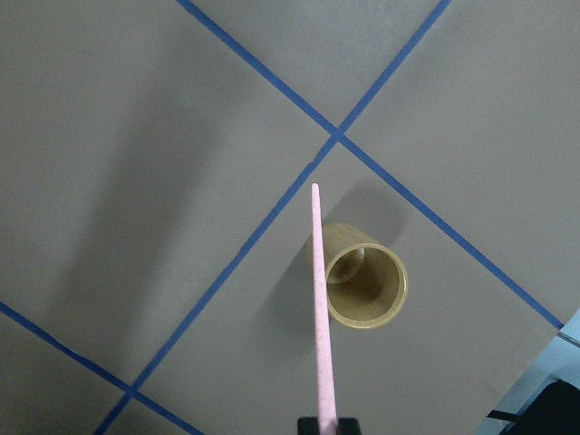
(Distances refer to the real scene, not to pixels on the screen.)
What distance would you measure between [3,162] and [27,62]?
0.360 feet

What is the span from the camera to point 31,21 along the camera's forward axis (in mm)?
434

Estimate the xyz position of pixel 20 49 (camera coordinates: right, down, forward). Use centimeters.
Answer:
(-28.4, -17.5, 43.7)

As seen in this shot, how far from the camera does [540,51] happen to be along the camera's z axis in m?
0.492

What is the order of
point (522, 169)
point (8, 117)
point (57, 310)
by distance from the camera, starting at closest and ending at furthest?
point (8, 117) → point (57, 310) → point (522, 169)

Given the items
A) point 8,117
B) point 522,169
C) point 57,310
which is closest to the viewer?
point 8,117

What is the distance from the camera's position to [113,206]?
470mm

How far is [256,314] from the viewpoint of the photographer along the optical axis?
1.663 feet

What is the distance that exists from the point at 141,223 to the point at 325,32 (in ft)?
0.977

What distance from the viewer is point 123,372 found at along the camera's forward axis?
1.636 feet

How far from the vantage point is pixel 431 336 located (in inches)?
21.05

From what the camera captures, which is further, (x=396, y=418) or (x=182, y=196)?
(x=396, y=418)

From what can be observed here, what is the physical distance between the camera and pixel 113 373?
1.632ft

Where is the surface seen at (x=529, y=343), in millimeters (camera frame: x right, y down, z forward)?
(313, 166, 548)

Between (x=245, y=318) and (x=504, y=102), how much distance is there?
0.403 meters

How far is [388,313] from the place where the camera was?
396mm

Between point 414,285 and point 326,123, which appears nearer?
point 326,123

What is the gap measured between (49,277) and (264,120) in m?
0.301

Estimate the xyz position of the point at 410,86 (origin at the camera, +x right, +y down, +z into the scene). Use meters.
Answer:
(0.137, -0.150, 0.485)

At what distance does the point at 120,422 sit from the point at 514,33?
0.657 metres

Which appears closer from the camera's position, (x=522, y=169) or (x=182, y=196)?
(x=182, y=196)

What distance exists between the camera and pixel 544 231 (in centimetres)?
52.8

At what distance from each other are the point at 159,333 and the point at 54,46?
0.335m
